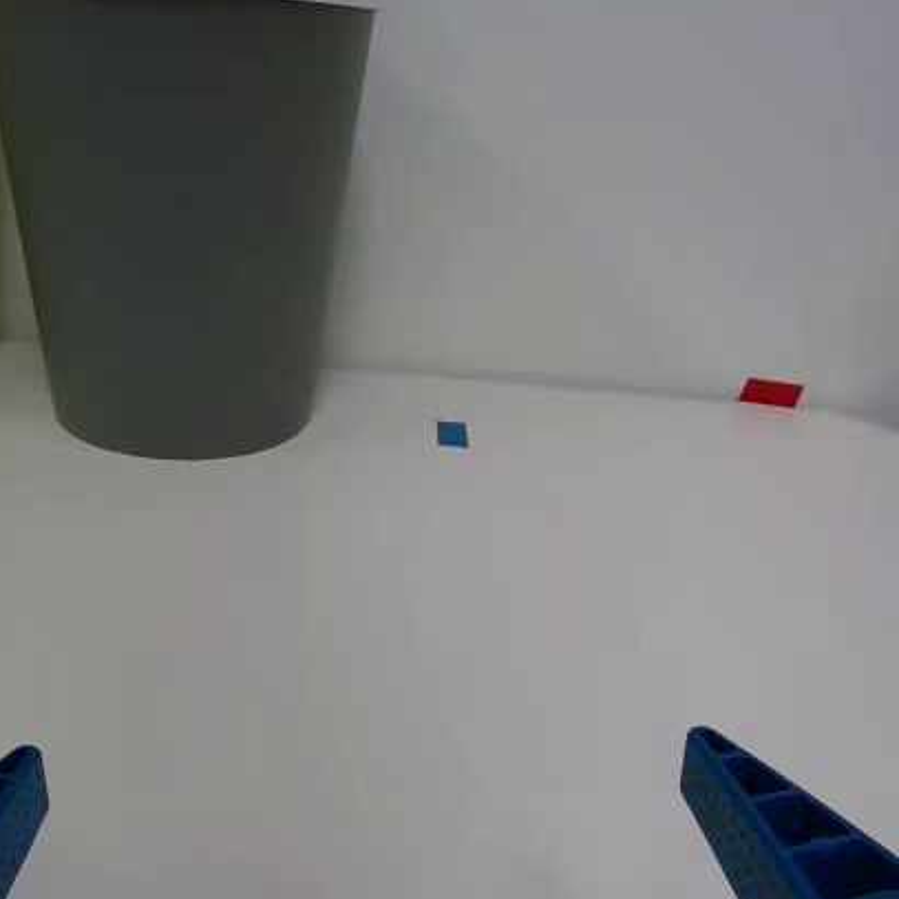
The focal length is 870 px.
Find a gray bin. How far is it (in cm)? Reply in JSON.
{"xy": [180, 213], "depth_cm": 41.6}
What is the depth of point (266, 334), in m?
0.47
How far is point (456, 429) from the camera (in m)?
0.55
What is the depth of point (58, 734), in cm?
29.6
